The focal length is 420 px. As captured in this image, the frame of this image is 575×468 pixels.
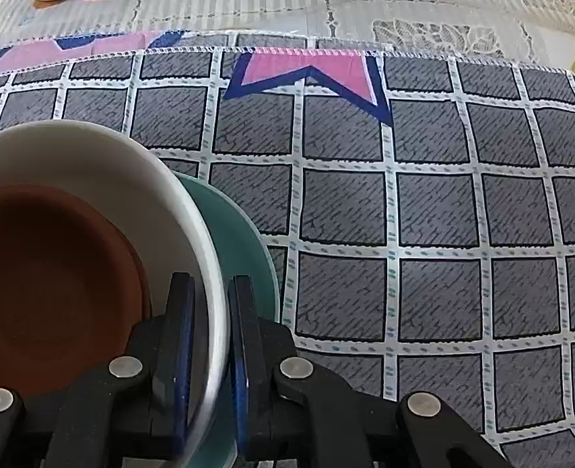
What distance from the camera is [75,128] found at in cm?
10.6

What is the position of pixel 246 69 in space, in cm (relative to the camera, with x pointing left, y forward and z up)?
(1.9, 19.3, 8.1)

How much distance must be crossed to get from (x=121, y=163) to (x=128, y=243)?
2.4 cm

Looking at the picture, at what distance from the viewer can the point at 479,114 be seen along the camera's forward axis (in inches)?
7.34

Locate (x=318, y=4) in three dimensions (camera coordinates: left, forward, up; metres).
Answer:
(-0.023, 0.221, 0.135)

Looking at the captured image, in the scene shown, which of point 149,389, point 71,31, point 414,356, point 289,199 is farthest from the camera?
point 71,31

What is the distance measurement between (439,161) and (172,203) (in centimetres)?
13.0

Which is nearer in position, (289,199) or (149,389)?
(149,389)

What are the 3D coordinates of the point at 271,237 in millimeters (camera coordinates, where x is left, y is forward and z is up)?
(7, 167, -1)

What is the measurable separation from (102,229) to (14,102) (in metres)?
0.14

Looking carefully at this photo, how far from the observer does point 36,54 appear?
201 millimetres

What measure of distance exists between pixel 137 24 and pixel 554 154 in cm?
25.3

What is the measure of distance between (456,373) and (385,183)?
8.6 cm

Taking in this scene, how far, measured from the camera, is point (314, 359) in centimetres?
15.1

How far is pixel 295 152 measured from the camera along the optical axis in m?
0.18

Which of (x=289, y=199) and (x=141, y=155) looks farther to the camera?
(x=289, y=199)

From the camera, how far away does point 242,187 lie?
17.6cm

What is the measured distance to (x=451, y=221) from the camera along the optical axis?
172mm

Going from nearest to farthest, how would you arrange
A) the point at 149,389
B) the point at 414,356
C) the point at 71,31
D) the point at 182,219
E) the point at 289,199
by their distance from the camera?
the point at 149,389, the point at 182,219, the point at 414,356, the point at 289,199, the point at 71,31

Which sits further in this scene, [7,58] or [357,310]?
[7,58]

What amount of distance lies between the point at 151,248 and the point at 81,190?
3.1cm

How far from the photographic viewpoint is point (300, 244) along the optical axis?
0.551 feet

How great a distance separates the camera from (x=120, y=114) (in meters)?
0.19
